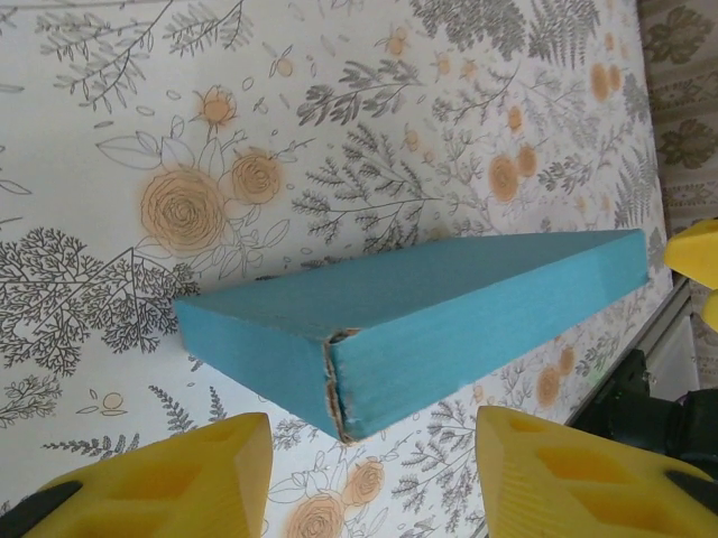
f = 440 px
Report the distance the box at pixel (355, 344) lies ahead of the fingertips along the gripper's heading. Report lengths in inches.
0.8 in
